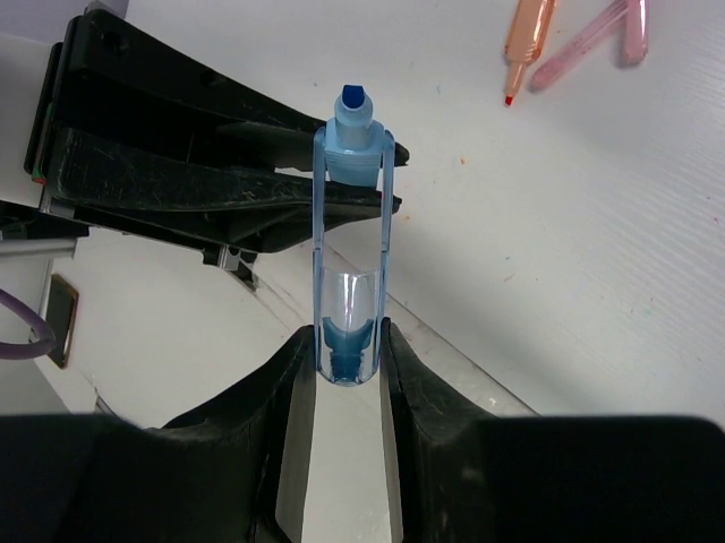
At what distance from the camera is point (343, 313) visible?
143 millimetres

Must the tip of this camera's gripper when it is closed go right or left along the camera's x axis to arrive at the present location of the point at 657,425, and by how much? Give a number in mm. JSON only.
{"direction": "right", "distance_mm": 27}

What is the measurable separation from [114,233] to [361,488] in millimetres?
502

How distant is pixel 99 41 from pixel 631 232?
1.102 feet

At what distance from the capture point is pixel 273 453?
0.07 metres

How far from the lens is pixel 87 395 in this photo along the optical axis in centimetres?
75.6

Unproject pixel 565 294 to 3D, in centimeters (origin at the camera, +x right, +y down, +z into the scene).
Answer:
(15.9, 1.6, 35.2)

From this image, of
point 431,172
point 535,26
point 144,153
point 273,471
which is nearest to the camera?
point 273,471

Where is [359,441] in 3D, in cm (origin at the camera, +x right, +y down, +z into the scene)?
(-0.6, 18.0, 48.1)

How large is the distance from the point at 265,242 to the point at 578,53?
0.27 metres

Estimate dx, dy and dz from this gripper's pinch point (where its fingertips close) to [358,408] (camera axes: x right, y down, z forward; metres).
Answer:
(-0.001, 0.124, 0.326)

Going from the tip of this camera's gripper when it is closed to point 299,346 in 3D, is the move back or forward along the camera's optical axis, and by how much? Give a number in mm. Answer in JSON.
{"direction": "back", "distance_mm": 30}

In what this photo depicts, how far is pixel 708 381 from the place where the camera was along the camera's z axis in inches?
12.25

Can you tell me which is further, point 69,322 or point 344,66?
point 69,322

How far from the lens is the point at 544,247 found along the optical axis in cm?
35.6

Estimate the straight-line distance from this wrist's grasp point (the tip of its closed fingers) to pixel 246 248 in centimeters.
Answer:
8.6

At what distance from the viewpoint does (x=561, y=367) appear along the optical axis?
361mm

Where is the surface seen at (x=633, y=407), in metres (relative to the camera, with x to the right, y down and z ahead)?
(0.205, 0.102, 0.338)

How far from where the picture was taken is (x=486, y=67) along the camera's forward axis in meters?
0.36

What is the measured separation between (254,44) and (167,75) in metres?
0.37

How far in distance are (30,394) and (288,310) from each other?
31.88 inches

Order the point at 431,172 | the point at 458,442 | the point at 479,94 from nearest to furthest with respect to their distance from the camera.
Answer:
1. the point at 458,442
2. the point at 479,94
3. the point at 431,172

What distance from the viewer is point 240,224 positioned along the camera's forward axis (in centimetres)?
19.4

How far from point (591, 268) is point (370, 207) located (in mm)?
236

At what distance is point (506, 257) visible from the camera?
372 mm

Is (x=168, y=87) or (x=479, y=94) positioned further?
(x=479, y=94)

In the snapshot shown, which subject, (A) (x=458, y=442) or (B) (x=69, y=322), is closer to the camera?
(A) (x=458, y=442)
